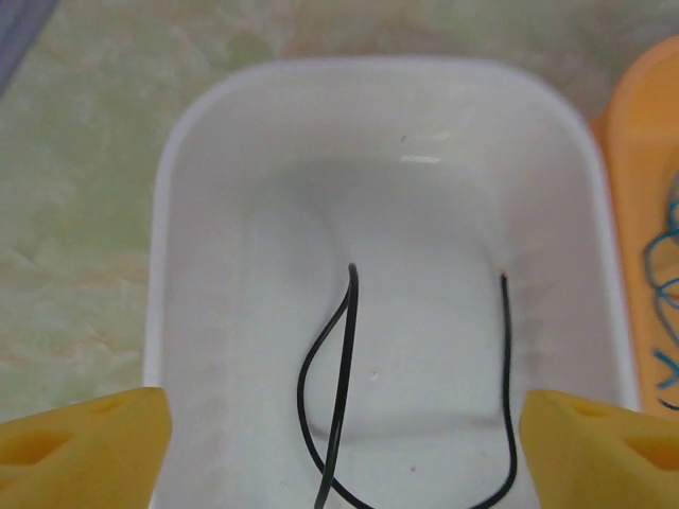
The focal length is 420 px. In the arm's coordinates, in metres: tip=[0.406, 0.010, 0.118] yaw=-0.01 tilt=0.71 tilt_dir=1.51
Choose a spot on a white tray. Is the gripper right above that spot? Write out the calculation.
White tray: pixel (430, 172)
Spot straight below the gripper: (336, 361)
Error right in the image ≈ 0.046 m
Error up in the image ≈ 0.094 m
Image right, in the arm's axes = (cos(yaw), sin(yaw)) = (cos(-0.01), sin(-0.01)) = (1.000, -0.010)
Image up, in the arm's axes = (-sin(yaw), cos(yaw)) = (0.010, 1.000)
Move = error right × image right + error up × image up = 0.046 × (1.000, -0.010) + 0.094 × (0.010, 1.000) = (0.047, 0.094) m
Target = tip + move = (0.406, 0.010) + (0.047, 0.094) = (0.453, 0.104) m
Distance to move = √(0.047² + 0.094²) = 0.105 m
Lined up (within 0.02 m)? 0.105 ≥ 0.02, so no
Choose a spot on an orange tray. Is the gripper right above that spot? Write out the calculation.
Orange tray: pixel (638, 132)
Spot straight below the gripper: (336, 361)
Error right in the image ≈ 0.156 m
Error up in the image ≈ 0.118 m
Image right, in the arm's axes = (cos(yaw), sin(yaw)) = (cos(-0.01), sin(-0.01)) = (1.000, -0.010)
Image up, in the arm's axes = (-sin(yaw), cos(yaw)) = (0.010, 1.000)
Move = error right × image right + error up × image up = 0.156 × (1.000, -0.010) + 0.118 × (0.010, 1.000) = (0.157, 0.116) m
Target = tip + move = (0.406, 0.010) + (0.157, 0.116) = (0.563, 0.126) m
Distance to move = √(0.157² + 0.116²) = 0.195 m
Lined up (within 0.02 m)? 0.195 ≥ 0.02, so no
